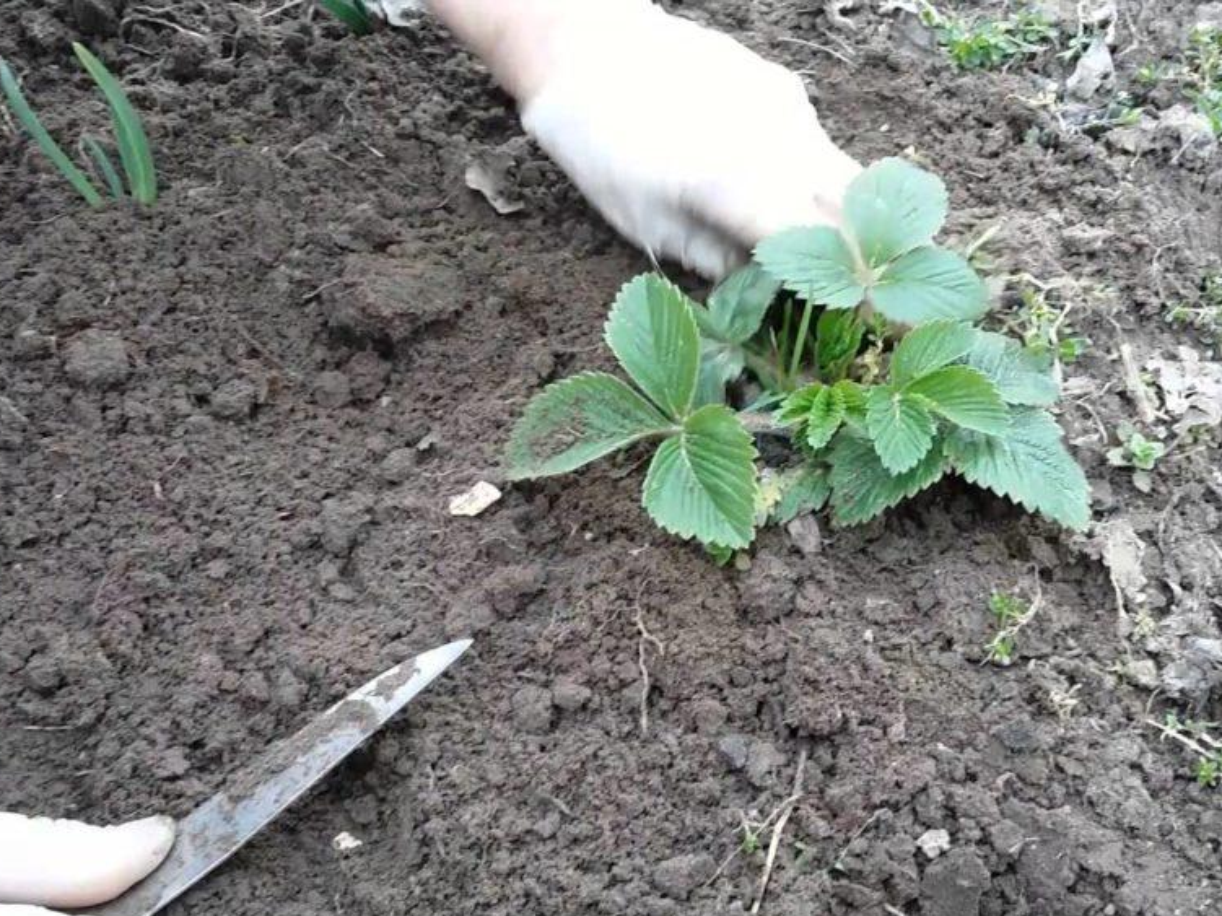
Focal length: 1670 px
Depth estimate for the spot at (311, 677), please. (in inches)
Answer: Roughly 22.2 in from the viewpoint.
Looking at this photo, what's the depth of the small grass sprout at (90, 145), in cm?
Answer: 64.6 cm or so.
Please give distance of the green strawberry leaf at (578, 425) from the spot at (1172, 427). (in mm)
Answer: That's roughly 222 mm.
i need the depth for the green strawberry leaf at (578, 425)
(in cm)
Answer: It's 58.4 cm away.
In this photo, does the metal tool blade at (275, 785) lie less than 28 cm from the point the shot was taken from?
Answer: No.
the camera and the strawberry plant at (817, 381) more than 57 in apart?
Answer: No.
